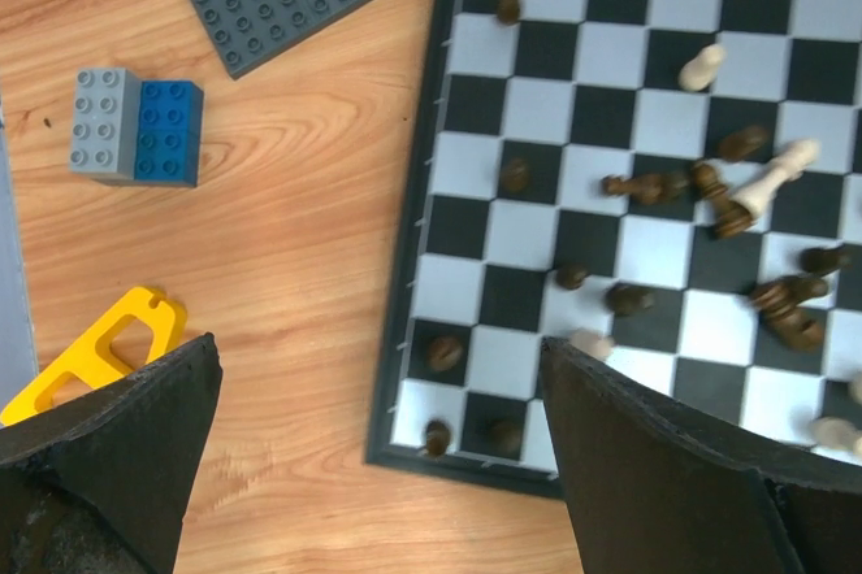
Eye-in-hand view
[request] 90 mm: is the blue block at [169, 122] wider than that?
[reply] No
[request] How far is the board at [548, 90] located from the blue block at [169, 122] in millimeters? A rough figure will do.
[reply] Between the board at [548, 90] and the blue block at [169, 122], the distance is 228 mm.
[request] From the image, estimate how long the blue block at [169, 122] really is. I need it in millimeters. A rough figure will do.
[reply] In real life, the blue block at [169, 122] is about 64 mm long.
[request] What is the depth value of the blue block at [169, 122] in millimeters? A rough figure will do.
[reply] From the viewpoint of this photo, the blue block at [169, 122] is 347 mm away.
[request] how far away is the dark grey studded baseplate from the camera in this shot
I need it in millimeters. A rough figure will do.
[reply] The dark grey studded baseplate appears at a camera distance of 354 mm.
